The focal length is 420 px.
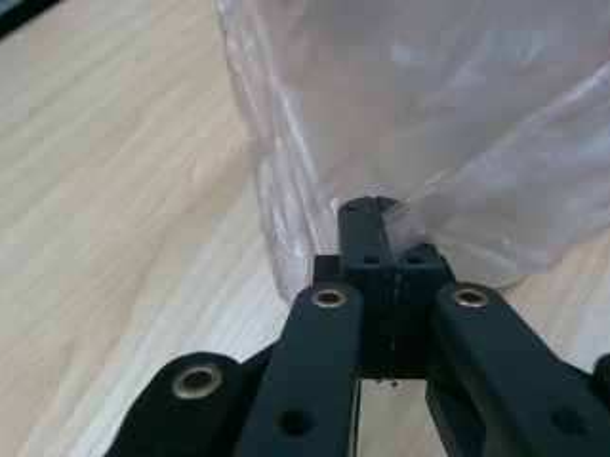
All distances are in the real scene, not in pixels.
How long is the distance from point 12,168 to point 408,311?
11.79 inches

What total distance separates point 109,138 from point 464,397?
0.273 m

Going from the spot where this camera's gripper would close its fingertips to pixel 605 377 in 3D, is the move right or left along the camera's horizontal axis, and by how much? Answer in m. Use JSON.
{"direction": "right", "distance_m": 0.023}

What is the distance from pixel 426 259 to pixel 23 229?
24.7 cm

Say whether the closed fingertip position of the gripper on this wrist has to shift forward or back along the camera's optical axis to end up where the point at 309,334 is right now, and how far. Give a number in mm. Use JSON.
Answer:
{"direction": "back", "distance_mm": 43}

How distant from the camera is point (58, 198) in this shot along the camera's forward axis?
0.256 m

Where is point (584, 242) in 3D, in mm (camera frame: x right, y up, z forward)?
(111, -6, 155)

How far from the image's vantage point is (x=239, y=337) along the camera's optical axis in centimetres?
17.4

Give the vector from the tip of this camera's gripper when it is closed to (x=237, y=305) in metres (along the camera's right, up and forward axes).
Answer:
(-0.049, -0.031, 0.072)

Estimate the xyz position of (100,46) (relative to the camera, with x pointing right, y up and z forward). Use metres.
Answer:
(-0.169, 0.151, 0.357)

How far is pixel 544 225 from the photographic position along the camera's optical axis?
15.7 centimetres

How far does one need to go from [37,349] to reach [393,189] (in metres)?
0.178

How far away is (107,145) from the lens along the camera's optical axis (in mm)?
274

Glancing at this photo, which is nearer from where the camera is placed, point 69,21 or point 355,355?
point 355,355

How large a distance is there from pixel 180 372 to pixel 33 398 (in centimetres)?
16.4

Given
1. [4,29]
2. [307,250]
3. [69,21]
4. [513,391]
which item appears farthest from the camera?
[4,29]

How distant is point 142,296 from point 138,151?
0.104 m

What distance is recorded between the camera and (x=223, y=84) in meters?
0.279

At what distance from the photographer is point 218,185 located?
22.7cm

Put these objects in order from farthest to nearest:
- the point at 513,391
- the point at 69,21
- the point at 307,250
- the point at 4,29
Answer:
the point at 4,29, the point at 69,21, the point at 307,250, the point at 513,391

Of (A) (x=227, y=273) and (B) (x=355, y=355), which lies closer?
(B) (x=355, y=355)

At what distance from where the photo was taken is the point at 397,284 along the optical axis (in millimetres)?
84

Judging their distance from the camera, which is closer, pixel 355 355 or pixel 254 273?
pixel 355 355

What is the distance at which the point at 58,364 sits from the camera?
19.1cm

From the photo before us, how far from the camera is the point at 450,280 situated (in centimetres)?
8.7

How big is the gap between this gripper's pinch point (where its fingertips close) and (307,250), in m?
0.073

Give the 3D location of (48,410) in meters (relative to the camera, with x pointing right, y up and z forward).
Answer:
(-0.106, -0.075, 0.180)
